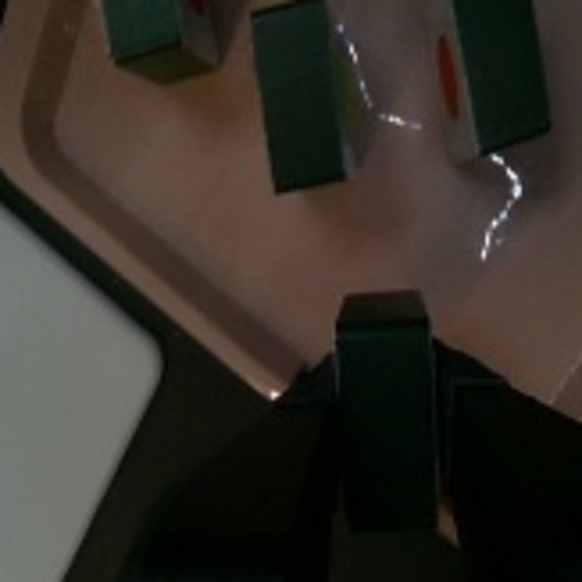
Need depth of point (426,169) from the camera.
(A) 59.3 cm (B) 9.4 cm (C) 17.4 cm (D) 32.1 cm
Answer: C
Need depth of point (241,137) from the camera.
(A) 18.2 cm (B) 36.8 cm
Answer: A
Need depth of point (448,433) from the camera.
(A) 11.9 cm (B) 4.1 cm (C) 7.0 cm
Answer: A
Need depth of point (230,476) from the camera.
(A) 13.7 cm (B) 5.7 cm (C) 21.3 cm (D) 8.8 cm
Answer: D
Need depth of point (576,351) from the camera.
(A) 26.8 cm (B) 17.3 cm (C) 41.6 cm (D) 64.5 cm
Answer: B
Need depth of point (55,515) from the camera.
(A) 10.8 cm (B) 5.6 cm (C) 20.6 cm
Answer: C
